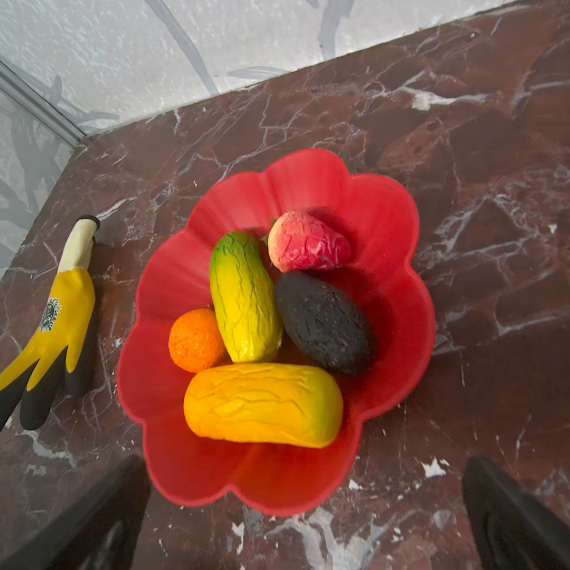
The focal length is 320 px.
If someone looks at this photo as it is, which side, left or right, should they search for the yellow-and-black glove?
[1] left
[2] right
1
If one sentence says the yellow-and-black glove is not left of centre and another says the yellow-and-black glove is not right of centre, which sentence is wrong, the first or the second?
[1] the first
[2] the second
1
